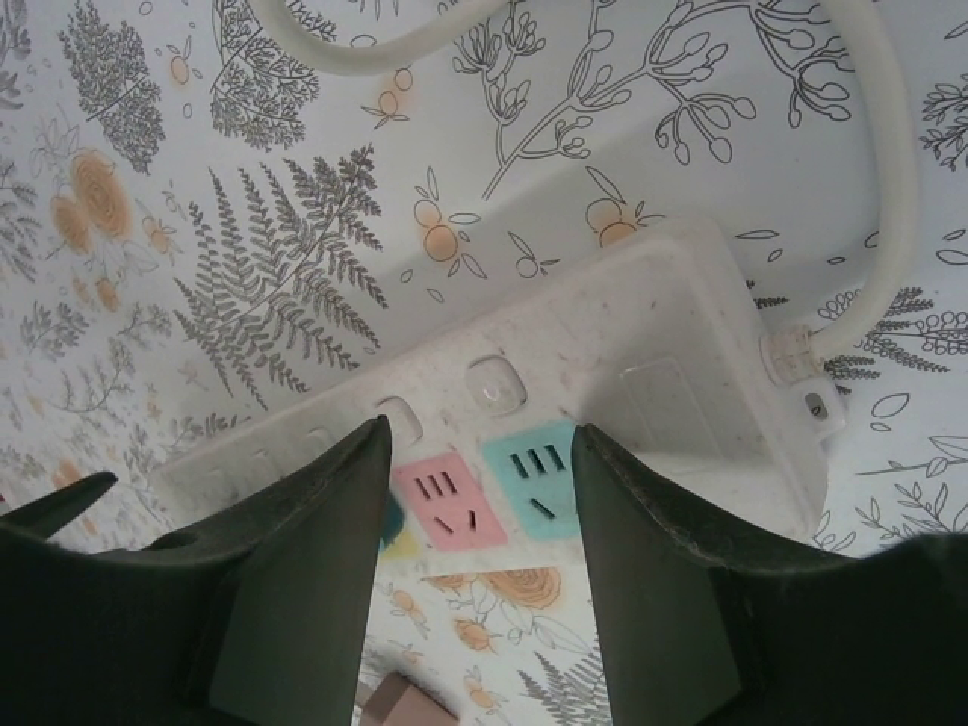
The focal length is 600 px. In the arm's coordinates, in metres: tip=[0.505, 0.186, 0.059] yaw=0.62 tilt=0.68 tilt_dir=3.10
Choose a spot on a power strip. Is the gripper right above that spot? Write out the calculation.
Power strip: at (632, 344)
Where the gripper would land: (507, 412)
Offset right in the picture ~ 0.031 m
Offset up in the picture ~ 0.028 m
Picture right, in the arm's axes = (cos(yaw), sin(yaw)) = (cos(0.62), sin(0.62)) = (0.814, 0.581)
Picture up, in the arm's axes = (-sin(yaw), cos(yaw)) = (-0.581, 0.814)
Move = offset right * picture right + offset up * picture up = 0.031 * (0.814, 0.581) + 0.028 * (-0.581, 0.814) = (0.009, 0.041) m
Target = tip + move = (0.505, 0.186) + (0.009, 0.041) = (0.514, 0.227) m
Length of the move = sqrt(0.009**2 + 0.041**2) = 0.042 m
Lined up (within 0.02 m)? 0.042 >= 0.02, so no
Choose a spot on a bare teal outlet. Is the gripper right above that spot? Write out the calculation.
Bare teal outlet: at (530, 462)
Where the gripper would land: (507, 412)
Offset right in the picture ~ 0.007 m
Offset up in the picture ~ -0.013 m
Picture right, in the arm's axes = (cos(yaw), sin(yaw)) = (cos(0.62), sin(0.62)) = (0.814, 0.581)
Picture up, in the arm's axes = (-sin(yaw), cos(yaw)) = (-0.581, 0.814)
Move = offset right * picture right + offset up * picture up = 0.007 * (0.814, 0.581) + (-0.013) * (-0.581, 0.814) = (0.013, -0.007) m
Target = tip + move = (0.505, 0.186) + (0.013, -0.007) = (0.518, 0.179) m
Length of the move = sqrt(0.013**2 + (-0.007)**2) = 0.015 m
Lined up (within 0.02 m)? 0.015 < 0.02, so yes
